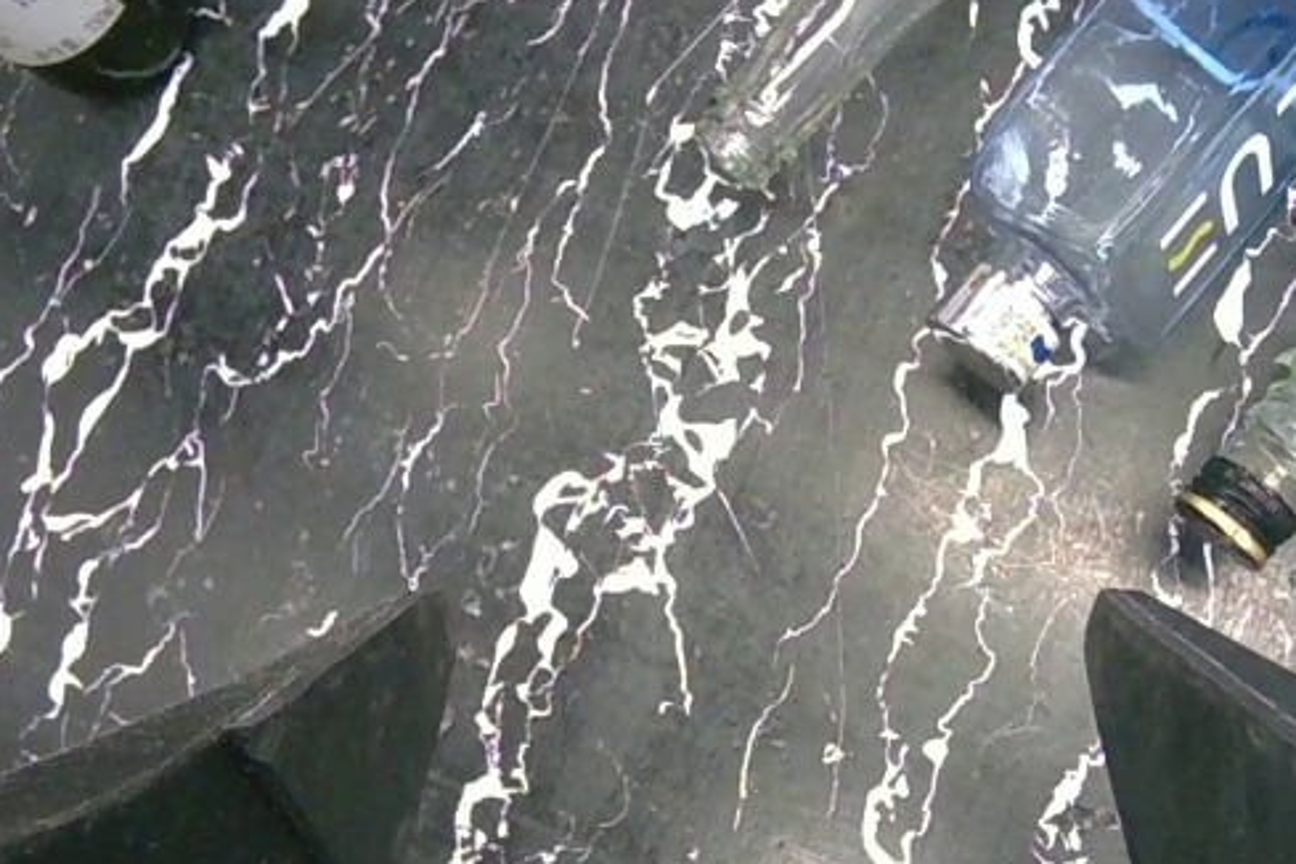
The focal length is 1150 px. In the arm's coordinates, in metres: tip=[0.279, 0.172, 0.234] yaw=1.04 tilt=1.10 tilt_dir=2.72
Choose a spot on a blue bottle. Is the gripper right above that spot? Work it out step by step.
Blue bottle: at (1148, 144)
Spot straight below the gripper: (914, 672)
Error right in the picture ≈ 0.073 m
Error up in the picture ≈ 0.132 m
Picture right, in the arm's axes = (cos(yaw), sin(yaw)) = (cos(1.04), sin(1.04)) = (0.506, 0.862)
Picture up, in the arm's axes = (-sin(yaw), cos(yaw)) = (-0.862, 0.506)
Move = error right × picture right + error up × picture up = 0.073 × (0.506, 0.862) + 0.132 × (-0.862, 0.506) = (-0.077, 0.130) m
New position = tip + move = (0.279, 0.172) + (-0.077, 0.130) = (0.202, 0.302) m
Length of the move = √((-0.077)² + 0.130²) = 0.151 m
Lined up (within 0.02 m)? 0.151 ≥ 0.02, so no
